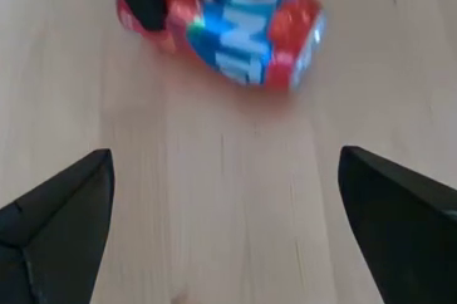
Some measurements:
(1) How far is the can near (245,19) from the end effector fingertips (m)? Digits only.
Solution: 0.144
